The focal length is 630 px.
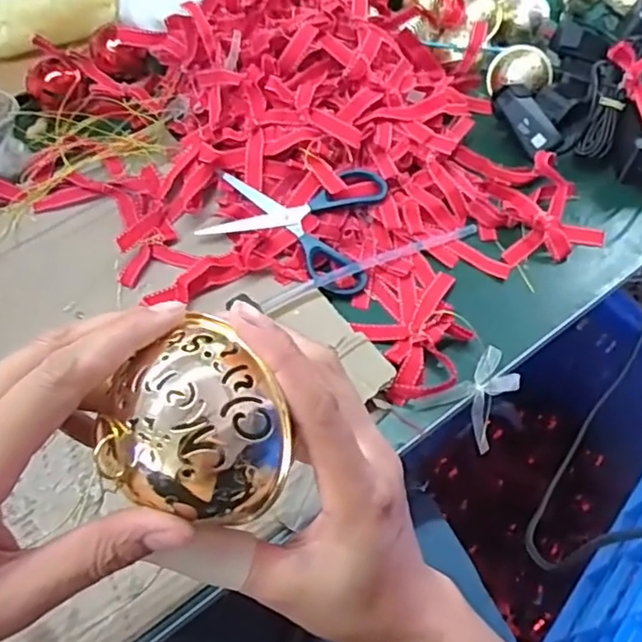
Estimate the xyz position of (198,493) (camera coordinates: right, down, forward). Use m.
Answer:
(-0.045, 0.063, 0.229)

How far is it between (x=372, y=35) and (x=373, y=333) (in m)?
0.276

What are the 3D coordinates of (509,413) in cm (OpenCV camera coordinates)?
(35.7, 17.6, 118.6)

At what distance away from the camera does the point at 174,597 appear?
0.400 m

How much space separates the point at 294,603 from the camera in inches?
9.83

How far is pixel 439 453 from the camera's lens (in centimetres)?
111.0

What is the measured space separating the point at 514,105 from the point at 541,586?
82.0cm

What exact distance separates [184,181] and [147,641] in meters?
0.355

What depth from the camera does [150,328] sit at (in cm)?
22.4

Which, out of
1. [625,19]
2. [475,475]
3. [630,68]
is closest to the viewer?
[630,68]

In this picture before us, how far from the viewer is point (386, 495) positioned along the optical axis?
24.7 centimetres

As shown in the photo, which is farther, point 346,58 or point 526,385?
point 526,385

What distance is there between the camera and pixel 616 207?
59.8 centimetres

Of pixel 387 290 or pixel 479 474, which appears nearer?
pixel 387 290

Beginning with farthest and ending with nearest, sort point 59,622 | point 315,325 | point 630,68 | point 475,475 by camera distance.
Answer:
point 475,475 > point 630,68 > point 315,325 > point 59,622

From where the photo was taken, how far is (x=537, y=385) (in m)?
1.149

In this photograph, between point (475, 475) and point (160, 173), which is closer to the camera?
point (160, 173)

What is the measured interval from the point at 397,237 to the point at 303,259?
85 mm

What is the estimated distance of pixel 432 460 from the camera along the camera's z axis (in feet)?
3.546

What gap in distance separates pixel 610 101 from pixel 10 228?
546 mm

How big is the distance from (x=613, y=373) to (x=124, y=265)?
2.683 ft

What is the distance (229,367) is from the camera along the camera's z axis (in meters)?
0.220

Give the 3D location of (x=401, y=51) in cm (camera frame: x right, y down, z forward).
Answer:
(7.7, -25.9, 60.1)
